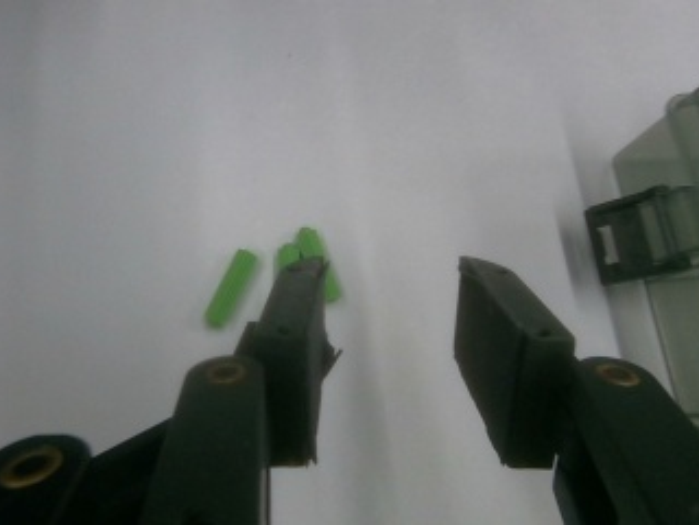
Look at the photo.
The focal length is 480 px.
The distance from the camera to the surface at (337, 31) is 18 cm.
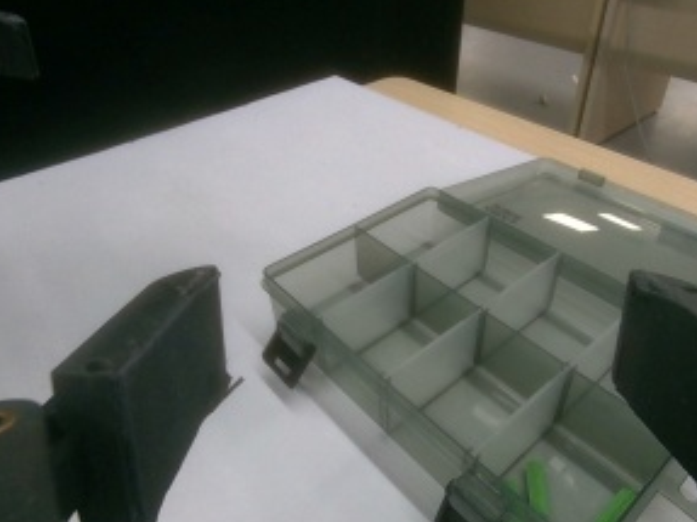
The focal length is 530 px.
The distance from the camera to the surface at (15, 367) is 29 cm.
